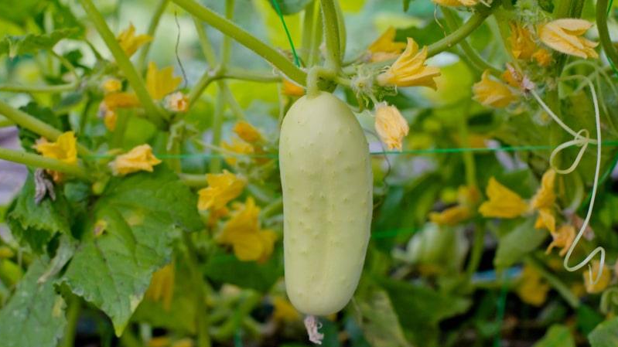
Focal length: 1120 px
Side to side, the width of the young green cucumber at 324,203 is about 3.9 centimetres.
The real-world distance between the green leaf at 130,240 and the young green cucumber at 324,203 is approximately 14.8 centimetres.
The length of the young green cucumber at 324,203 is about 9.8 centimetres.
